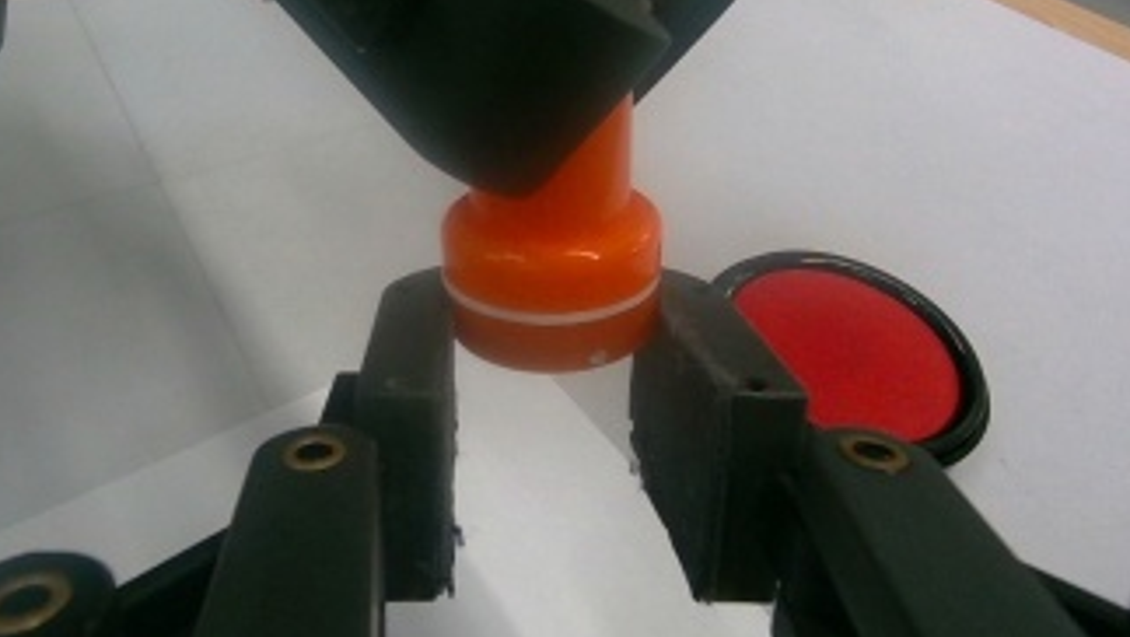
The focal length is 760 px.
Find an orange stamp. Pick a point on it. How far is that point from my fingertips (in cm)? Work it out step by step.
Where the fingertips would meet: pixel (538, 334), depth ~ 11.2 cm
Orange stamp: pixel (554, 274), depth ~ 7.2 cm
Ahead = object depth - fingertip depth = 7.2 - 11.2 = -4.0 cm
Right of the fingertips ~ -0.2 cm
Down from the fingertips ~ -0.8 cm
Total distance = sqrt(ahead**2 + right**2 + down**2) = sqrt((-4.0)**2 + (-0.2)**2 + (-0.8)**2) = 4.1 cm
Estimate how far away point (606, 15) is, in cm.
6.3
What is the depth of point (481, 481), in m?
0.165
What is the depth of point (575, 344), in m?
0.075
